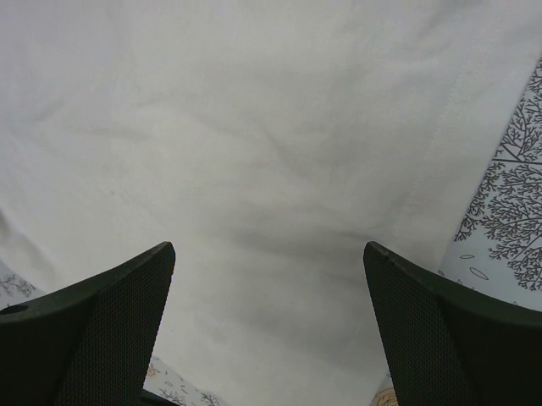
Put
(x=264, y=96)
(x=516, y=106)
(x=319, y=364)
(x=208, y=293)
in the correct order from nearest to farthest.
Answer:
(x=516, y=106), (x=264, y=96), (x=319, y=364), (x=208, y=293)

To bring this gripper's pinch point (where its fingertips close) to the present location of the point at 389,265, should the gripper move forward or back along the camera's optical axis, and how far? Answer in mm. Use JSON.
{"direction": "back", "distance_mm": 32}

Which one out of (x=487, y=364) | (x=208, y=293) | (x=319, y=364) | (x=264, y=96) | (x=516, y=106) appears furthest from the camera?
(x=208, y=293)

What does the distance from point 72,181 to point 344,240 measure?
21.1cm

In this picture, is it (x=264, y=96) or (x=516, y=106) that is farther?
(x=264, y=96)

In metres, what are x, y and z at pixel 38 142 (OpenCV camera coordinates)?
(-0.185, -0.051, 0.261)

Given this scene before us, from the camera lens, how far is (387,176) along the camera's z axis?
0.540 ft

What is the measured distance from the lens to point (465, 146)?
0.488 feet

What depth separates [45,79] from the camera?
0.24m

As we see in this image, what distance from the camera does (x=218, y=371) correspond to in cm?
23.7

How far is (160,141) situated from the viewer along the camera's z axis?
0.703 feet

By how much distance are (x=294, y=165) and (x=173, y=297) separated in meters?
0.13

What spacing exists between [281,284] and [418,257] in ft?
0.26

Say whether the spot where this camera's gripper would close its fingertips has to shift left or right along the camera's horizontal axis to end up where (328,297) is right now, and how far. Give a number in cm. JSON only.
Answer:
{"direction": "right", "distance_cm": 3.4}

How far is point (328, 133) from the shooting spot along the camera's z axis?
0.17m

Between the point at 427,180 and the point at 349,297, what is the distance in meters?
0.08

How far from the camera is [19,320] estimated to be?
6.3 centimetres

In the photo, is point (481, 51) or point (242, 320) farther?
point (242, 320)

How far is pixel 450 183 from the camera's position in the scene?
15.4 centimetres

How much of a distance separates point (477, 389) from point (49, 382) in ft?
0.29

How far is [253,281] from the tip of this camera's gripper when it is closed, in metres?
0.07

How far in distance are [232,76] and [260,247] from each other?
10.0 cm

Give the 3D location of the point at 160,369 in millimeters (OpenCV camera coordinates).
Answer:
(-88, 129, 262)

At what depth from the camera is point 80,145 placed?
0.24m

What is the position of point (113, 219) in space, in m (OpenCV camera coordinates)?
(-0.117, 0.009, 0.246)

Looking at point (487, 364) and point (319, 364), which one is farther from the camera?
point (319, 364)

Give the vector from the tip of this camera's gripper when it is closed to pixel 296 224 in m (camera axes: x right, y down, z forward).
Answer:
(0.016, -0.009, 0.040)
